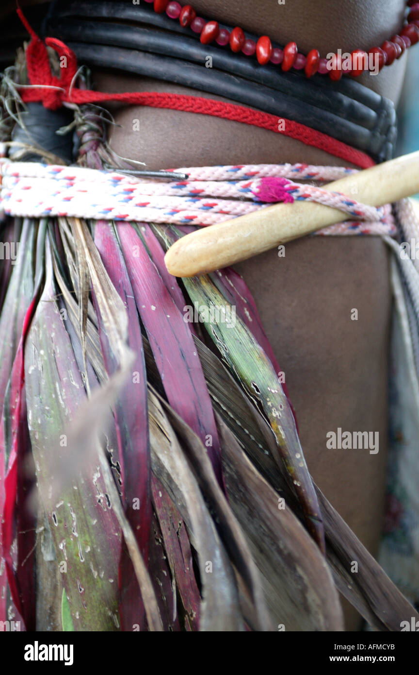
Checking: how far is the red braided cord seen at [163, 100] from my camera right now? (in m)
approx. 0.395 metres
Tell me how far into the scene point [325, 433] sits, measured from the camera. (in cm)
approx. 41.8 centimetres
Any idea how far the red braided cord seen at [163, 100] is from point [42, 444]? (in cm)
approx. 20.5 centimetres
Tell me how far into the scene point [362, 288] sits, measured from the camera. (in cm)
approx. 42.3 centimetres
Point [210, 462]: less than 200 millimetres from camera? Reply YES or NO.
NO
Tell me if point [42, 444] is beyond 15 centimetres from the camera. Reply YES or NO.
YES
